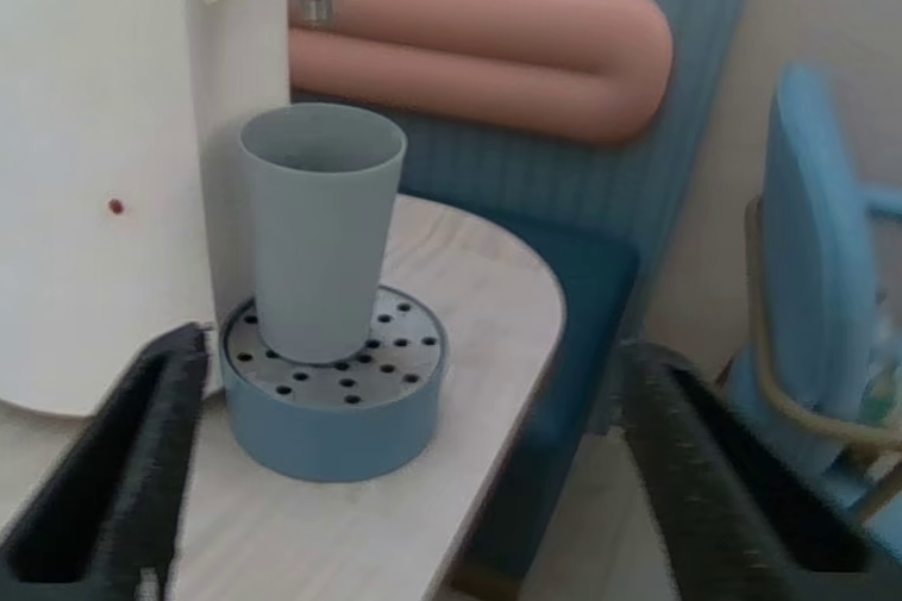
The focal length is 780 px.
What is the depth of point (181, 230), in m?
0.38
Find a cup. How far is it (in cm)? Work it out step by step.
Pixel: (323, 149)
Endpoints: (280, 354), (330, 103)
Span in the image = sqrt((330 - 280)^2 + (354 - 103)^2) = 256 px
Physical span: about 12.7 cm
Distance from the camera = focal length * physical span / span in the image = 780 * 12.7 / 256 = 38.7 cm
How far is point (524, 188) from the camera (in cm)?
130.9
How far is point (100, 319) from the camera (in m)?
0.39
